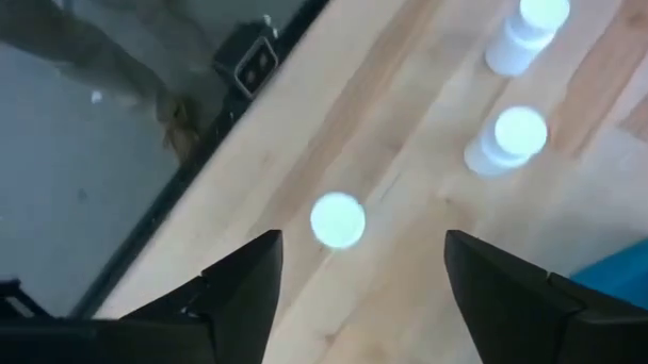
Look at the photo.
[request] Find: distance between gripper tips and the bottle at (509,142).
[reply] Approximately 6.8 in
[request] Give the straight-line distance between the round white cap at (337,214) and the tool tip.
[reply] Approximately 5.0 in
